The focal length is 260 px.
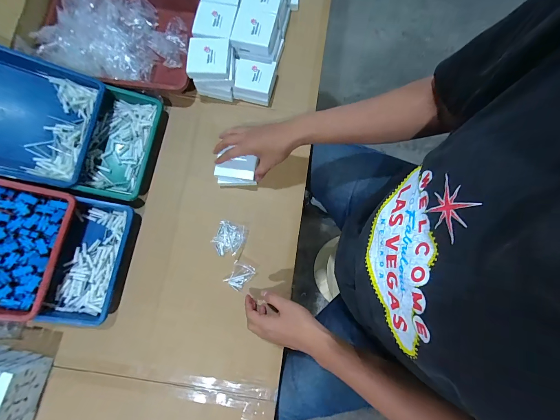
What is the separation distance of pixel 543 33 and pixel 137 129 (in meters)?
0.664

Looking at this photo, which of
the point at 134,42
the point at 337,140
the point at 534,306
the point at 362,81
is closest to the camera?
the point at 534,306

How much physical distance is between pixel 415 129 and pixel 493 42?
141 millimetres

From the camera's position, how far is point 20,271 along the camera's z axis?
1.605ft

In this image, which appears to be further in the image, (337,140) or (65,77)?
(65,77)

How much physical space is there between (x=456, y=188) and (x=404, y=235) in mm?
86

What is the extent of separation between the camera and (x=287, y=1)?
2.142ft

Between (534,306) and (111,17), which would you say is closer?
(534,306)

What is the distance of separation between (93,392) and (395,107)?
0.765 meters

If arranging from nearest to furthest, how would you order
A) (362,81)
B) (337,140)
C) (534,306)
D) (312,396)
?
(534,306) < (337,140) < (312,396) < (362,81)

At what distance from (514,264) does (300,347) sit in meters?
0.333

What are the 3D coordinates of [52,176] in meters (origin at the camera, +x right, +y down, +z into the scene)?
(-0.453, -0.067, 0.523)

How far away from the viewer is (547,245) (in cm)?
17.2

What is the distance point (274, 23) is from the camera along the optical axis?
0.594 m

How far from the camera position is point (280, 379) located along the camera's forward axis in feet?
1.697

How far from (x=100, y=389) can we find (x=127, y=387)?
53 mm

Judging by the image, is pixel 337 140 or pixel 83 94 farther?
pixel 83 94

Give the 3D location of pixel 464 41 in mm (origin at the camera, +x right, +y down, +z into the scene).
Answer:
(1014, -923, 1441)

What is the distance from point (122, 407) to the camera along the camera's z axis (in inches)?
20.39

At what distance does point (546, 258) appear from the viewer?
0.170 metres

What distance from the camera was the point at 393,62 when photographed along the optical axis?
1534mm

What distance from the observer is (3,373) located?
0.450m

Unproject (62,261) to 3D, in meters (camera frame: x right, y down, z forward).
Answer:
(-0.446, 0.106, 0.538)
